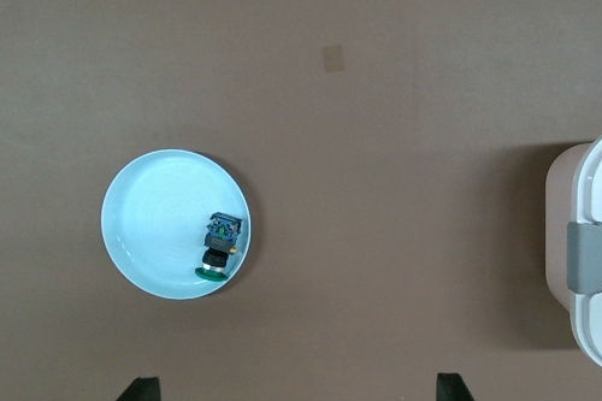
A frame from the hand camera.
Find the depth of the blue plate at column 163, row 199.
58.0 centimetres
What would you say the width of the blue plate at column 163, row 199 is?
18.5 centimetres
